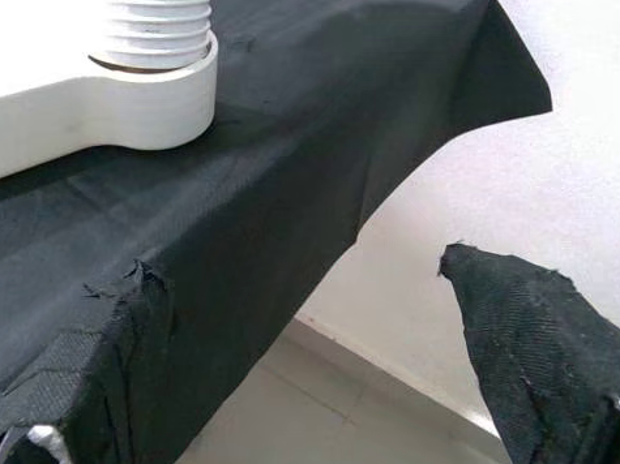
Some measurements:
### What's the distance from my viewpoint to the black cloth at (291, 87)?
~28.6 cm

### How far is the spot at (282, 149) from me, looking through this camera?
~25.4 cm

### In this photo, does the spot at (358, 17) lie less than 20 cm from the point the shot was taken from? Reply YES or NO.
NO

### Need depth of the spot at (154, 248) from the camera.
~20.0 cm

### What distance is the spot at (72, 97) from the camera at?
~20.4 cm

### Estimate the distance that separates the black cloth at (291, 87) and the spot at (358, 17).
~10.9 cm

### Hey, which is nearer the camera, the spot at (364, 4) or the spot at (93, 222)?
The spot at (93, 222)

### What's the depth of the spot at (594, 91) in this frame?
~51.8 cm

